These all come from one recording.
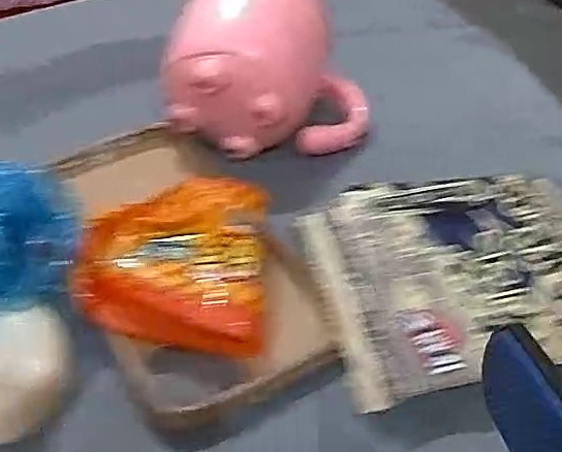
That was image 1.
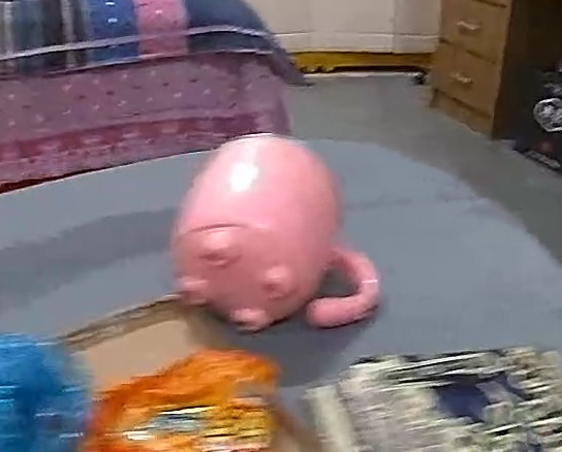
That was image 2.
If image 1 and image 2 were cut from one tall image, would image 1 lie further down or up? down
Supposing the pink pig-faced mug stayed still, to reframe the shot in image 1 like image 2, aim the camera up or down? up
